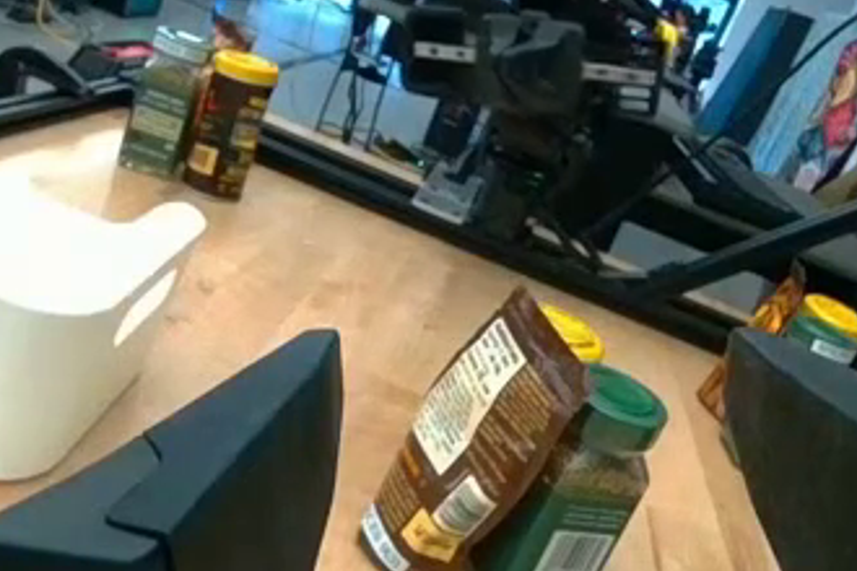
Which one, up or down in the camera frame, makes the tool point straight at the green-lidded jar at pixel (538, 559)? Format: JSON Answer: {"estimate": "down"}
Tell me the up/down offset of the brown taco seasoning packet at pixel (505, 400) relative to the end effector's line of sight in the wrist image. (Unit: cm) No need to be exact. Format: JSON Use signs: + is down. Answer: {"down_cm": 12}
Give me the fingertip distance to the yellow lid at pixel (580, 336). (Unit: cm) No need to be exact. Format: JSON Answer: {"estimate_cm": 25}
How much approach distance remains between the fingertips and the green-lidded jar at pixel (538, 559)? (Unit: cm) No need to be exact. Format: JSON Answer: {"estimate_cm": 17}
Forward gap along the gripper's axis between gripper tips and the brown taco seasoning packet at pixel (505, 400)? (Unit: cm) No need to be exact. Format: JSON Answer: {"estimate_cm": 19}
